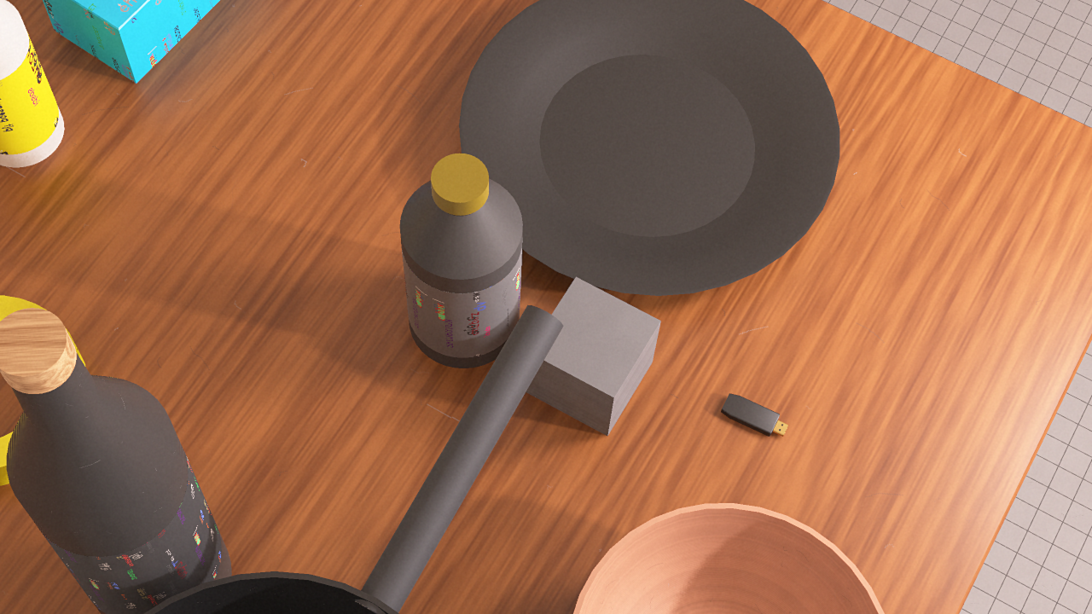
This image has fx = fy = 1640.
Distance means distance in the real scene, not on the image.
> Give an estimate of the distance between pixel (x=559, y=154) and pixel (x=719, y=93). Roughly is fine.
About 12 centimetres
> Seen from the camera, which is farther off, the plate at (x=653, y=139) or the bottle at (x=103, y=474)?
The plate
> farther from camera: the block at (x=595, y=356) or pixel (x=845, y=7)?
Pixel (x=845, y=7)
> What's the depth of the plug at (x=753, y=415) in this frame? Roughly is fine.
About 96 centimetres
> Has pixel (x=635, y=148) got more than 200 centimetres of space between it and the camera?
Nope
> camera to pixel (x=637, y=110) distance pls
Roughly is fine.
About 106 centimetres
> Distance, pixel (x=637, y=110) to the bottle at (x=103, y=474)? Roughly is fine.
About 47 centimetres
